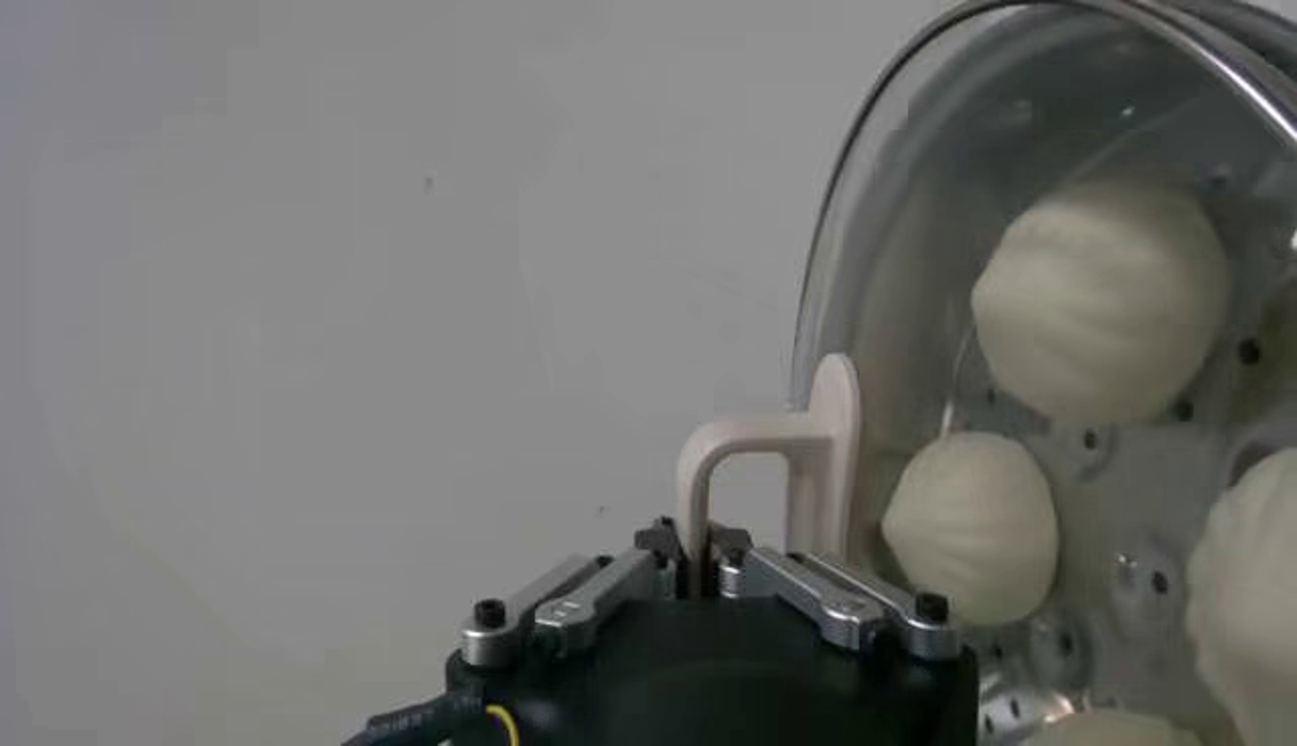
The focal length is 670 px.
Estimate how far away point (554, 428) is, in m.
0.491
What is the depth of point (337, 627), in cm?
49.4
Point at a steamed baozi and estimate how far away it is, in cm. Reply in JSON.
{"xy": [969, 528], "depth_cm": 25.2}
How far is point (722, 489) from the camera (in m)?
0.506
